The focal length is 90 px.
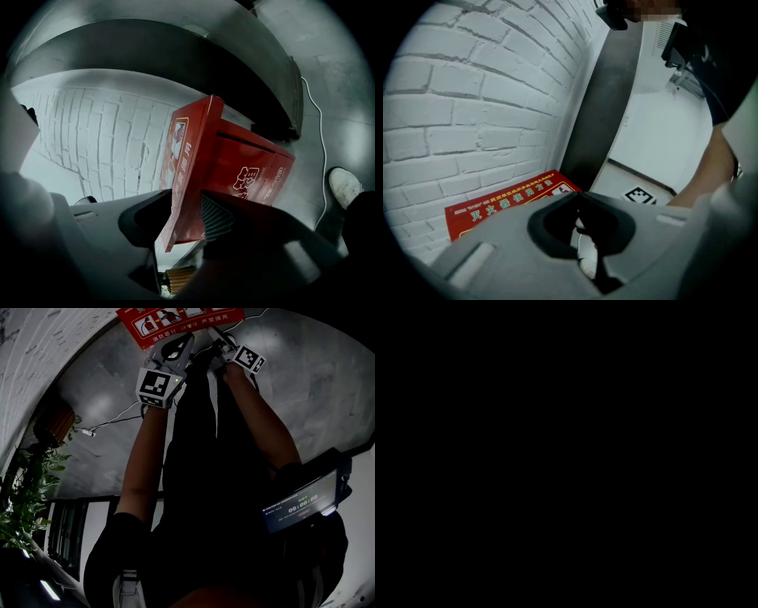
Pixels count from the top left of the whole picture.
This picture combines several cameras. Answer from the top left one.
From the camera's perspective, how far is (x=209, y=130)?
8.8 centimetres

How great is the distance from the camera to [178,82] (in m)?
0.253

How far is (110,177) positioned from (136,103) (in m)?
0.328

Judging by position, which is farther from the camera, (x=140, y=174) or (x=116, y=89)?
(x=140, y=174)

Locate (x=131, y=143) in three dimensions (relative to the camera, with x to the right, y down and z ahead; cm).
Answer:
(-21.4, -2.3, 30.6)

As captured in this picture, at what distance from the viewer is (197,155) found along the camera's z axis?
9.2 cm

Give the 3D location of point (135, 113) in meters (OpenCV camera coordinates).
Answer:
(-0.190, -0.128, 0.281)

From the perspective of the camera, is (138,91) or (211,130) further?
(138,91)

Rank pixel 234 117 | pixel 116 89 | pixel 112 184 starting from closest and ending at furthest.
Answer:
pixel 116 89 < pixel 112 184 < pixel 234 117

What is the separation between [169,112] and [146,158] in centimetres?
20.3

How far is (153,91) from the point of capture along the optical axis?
265 millimetres

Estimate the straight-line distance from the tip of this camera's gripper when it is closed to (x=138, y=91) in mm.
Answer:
340

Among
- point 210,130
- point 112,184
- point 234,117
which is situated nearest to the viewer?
point 210,130

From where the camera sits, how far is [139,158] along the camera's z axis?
12.97 inches

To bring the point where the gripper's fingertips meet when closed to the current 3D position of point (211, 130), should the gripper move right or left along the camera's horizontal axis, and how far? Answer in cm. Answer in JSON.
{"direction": "right", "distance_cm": 3.2}

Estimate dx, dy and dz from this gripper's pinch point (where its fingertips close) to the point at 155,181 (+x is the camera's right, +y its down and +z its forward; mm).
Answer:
(-140, 96, 270)

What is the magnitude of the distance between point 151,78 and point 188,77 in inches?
5.04

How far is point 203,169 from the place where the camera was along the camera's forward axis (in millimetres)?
96

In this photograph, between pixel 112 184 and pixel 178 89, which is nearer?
pixel 178 89

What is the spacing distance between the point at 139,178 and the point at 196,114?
375 millimetres

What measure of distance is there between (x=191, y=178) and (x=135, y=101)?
1.081 feet

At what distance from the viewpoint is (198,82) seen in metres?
0.236

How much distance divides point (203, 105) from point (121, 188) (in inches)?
18.38

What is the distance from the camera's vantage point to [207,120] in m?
0.086

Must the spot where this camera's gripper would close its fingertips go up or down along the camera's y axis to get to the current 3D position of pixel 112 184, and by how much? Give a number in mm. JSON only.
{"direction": "down", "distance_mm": 107}

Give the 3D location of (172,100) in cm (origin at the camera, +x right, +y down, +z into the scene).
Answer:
(-5.6, -17.7, 29.4)

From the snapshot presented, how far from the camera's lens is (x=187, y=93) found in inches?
11.45
